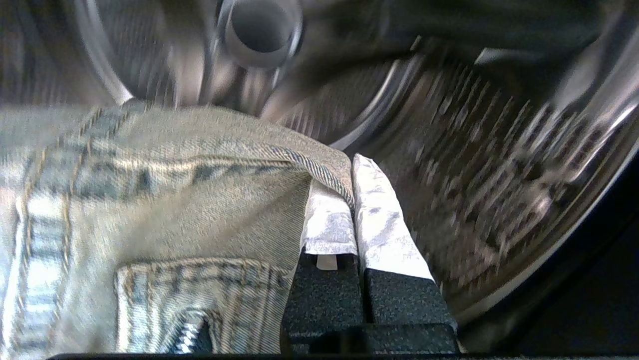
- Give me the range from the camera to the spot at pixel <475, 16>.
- ~13.8 in
